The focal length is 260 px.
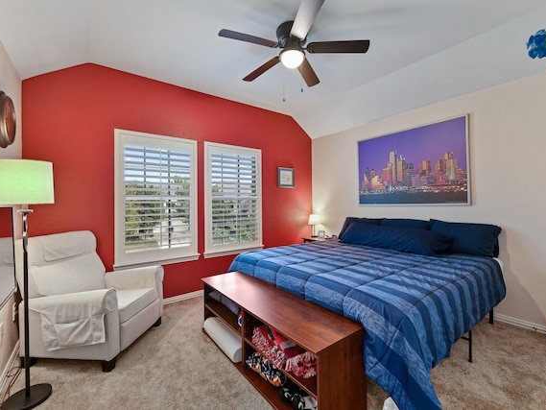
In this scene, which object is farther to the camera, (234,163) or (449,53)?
(234,163)

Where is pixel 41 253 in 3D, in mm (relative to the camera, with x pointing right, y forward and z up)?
(-2078, 2327, -441)

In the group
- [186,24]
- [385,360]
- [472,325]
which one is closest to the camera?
[385,360]

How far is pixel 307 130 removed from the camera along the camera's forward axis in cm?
489

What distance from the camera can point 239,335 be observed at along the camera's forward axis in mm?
2097

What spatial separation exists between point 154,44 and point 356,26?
1975 millimetres

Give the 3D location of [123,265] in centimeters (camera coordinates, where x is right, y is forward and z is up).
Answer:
(-177, 304, -71)

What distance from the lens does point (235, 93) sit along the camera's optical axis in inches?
147

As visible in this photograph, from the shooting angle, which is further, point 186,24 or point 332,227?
point 332,227

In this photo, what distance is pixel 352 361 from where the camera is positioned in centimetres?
148

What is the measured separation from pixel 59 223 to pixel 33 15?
6.04 feet

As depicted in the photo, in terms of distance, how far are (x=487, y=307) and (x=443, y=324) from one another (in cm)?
91

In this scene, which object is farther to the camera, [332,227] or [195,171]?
[332,227]

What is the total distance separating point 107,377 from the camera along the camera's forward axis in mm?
1940

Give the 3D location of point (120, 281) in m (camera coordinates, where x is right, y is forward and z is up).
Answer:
(-1.58, 2.66, -0.79)

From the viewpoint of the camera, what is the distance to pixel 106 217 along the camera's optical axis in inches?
118

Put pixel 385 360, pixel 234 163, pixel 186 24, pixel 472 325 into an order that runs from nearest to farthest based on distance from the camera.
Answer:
1. pixel 385 360
2. pixel 472 325
3. pixel 186 24
4. pixel 234 163

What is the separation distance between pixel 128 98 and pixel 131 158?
74cm

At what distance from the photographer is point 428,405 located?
127 centimetres

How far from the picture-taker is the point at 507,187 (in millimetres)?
2718

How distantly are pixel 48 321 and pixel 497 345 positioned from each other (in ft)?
12.4

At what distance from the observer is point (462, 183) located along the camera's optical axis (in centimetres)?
302

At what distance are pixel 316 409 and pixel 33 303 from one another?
7.24ft
